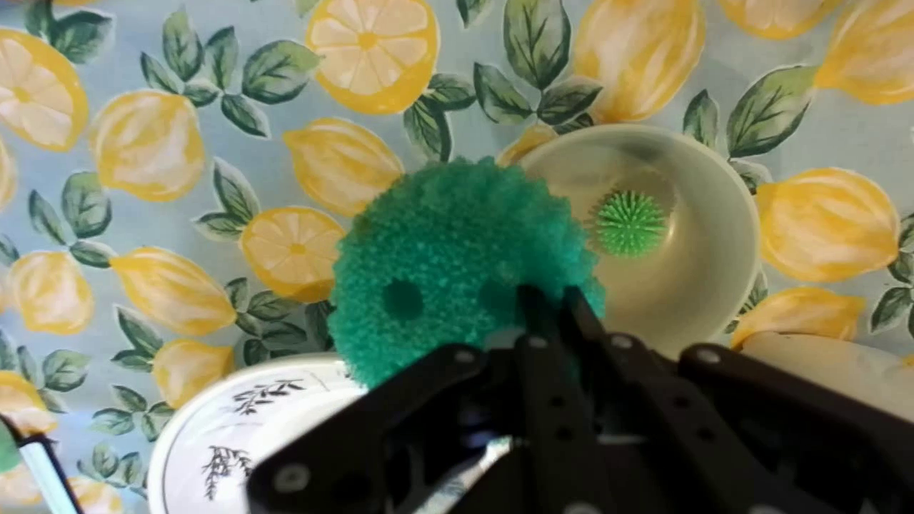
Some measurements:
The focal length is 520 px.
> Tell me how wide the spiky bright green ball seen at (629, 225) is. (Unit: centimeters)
4.3
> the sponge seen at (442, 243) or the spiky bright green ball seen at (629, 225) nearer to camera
sponge
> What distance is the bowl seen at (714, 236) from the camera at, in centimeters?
30.5
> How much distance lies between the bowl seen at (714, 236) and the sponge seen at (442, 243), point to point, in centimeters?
20.8
